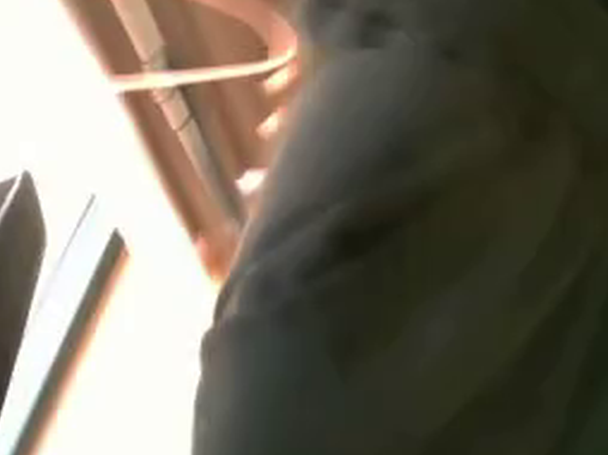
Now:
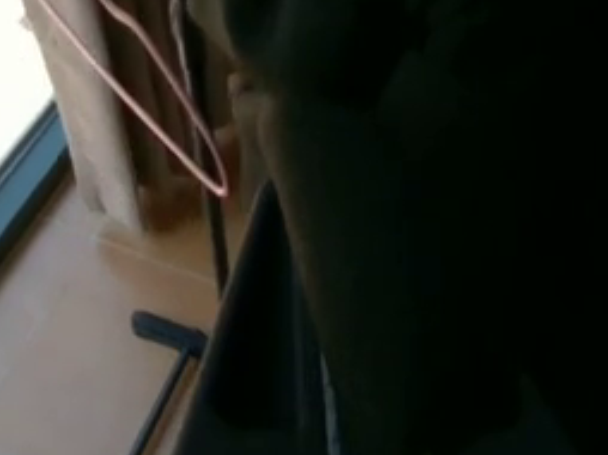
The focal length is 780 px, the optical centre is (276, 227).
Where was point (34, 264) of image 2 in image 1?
[109, 337]
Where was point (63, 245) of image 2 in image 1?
[132, 313]
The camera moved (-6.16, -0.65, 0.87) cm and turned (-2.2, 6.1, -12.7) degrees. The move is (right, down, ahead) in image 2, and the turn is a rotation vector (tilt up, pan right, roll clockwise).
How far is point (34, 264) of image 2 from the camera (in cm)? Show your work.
Match in image 1: (109, 337)
Lens distortion: small
Corrected for the turn = (109, 337) rotated by (2.2, -6.1, 12.7) degrees = (4, 260)
Shift in x = 4 − 34 = -30 px
Pixels from centre = 4 − 276 = -272 px
Depth = (focal length × move right − pixels from centre × move ahead) ÷ shift = (780 × (-6.16) − (-272) × 0.87) ÷ (-30) = (-4804.8 − (-236.64)) ÷ (-30) = -4568.16 ÷ (-30) = 152.3 cm
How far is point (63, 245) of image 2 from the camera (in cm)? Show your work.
Match in image 1: (132, 313)
Lens distortion: small
Corrected for the turn = (132, 313) rotated by (2.2, -6.1, 12.7) degrees = (33, 241)
Shift in x = 33 − 63 = -30 px
Pixels from centre = 33 − 276 = -243 px
Depth = (focal length × move right − pixels from centre × move ahead) ÷ shift = (780 × (-6.16) − (-243) × 0.87) ÷ (-30) = (-4804.8 − (-211.41)) ÷ (-30) = -4593.39 ÷ (-30) = 153.1 cm
